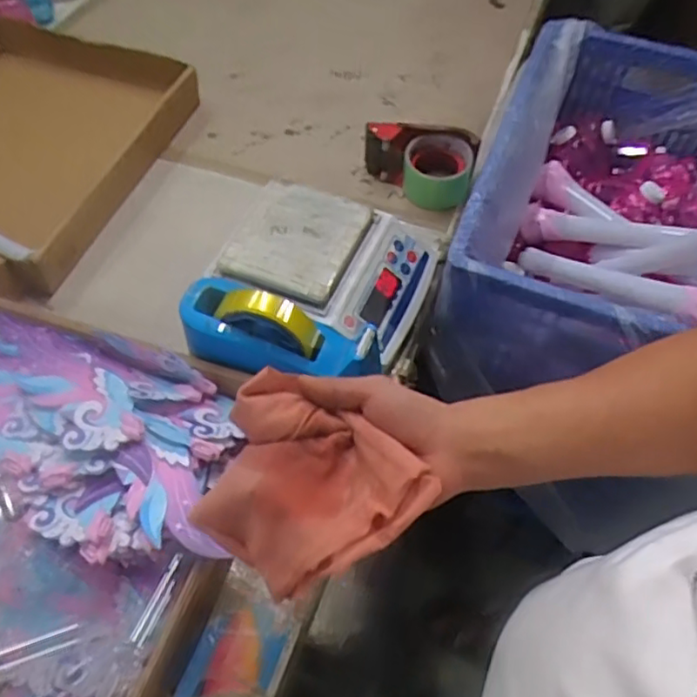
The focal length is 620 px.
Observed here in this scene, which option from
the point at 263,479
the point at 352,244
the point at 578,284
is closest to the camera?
the point at 263,479

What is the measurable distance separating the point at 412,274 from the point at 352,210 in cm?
10.0

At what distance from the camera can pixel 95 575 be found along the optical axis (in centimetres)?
51.5

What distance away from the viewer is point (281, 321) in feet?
1.889

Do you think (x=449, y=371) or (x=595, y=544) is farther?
(x=595, y=544)

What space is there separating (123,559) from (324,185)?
0.552 meters

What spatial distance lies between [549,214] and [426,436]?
21.83 inches

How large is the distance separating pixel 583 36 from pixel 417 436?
75.6cm

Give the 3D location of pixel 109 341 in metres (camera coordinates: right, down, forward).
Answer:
(-0.241, -0.007, 0.630)

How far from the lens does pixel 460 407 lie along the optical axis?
407 mm

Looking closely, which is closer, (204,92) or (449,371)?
(449,371)

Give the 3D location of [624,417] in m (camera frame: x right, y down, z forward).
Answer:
(0.168, 0.042, 0.378)

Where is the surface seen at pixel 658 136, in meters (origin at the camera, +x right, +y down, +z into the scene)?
(0.476, -0.326, 0.957)

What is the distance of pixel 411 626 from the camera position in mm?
1183

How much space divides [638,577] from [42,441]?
478mm

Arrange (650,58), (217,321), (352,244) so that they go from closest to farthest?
(217,321) → (352,244) → (650,58)

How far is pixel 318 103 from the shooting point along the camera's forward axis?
91.2 cm

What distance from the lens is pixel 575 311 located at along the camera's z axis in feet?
2.061

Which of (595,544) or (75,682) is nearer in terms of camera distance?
(75,682)

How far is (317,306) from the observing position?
2.115 ft

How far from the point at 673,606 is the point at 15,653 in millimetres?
435

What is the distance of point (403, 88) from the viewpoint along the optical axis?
92.8cm

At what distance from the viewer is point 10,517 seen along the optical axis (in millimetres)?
516
